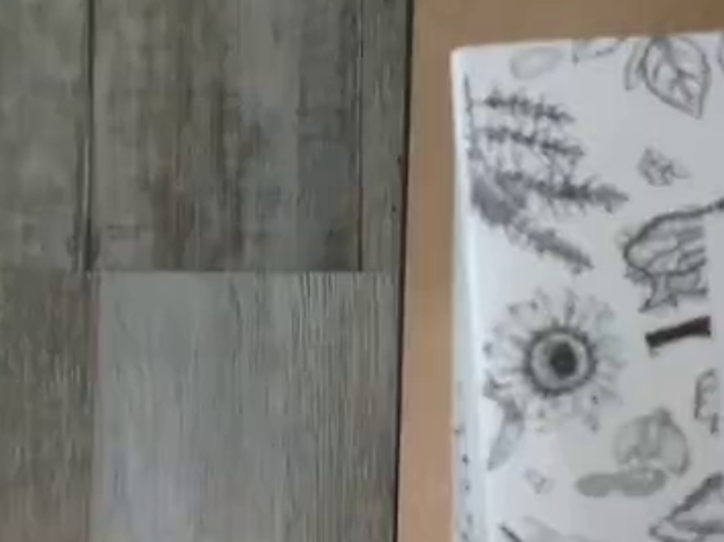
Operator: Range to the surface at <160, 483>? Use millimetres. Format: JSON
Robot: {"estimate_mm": 380}
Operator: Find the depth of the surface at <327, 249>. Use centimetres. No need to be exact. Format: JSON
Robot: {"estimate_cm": 39}
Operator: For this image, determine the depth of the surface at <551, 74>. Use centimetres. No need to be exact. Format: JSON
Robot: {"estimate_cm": 13}
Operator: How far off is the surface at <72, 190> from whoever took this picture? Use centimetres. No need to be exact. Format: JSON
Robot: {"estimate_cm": 40}
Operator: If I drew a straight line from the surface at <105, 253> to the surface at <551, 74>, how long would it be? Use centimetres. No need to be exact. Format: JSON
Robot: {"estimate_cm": 28}
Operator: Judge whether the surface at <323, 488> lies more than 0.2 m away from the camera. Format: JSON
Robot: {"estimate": true}
